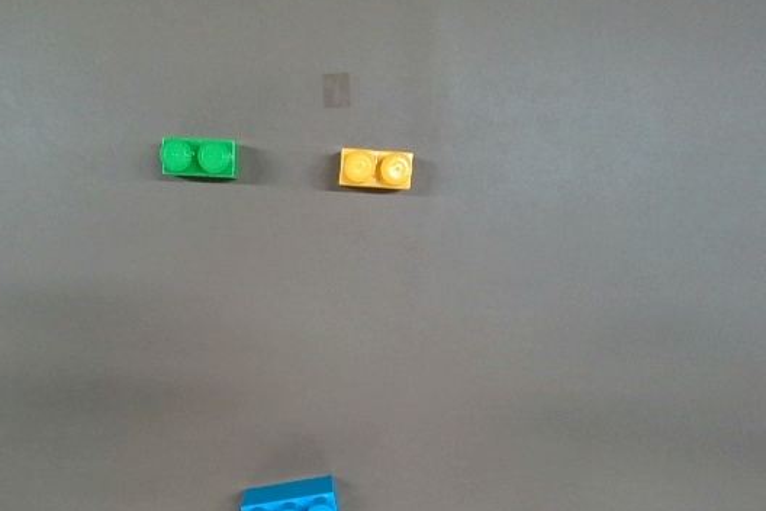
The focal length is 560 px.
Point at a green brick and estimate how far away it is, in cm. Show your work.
Pixel: (187, 156)
Opposite edges: (159, 155), (238, 160)
Size in the image = sqrt((238 - 159)^2 + (160 - 155)^2) = 79 px
Physical size ≈ 6.5 cm
Distance from the camera = focal length * physical size / size in the image = 560 * 6.5 / 79 = 46.1 cm
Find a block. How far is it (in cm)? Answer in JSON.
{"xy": [283, 507], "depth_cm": 55.8}
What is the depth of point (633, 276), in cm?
54.5
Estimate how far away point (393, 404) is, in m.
0.572
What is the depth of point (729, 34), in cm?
49.7
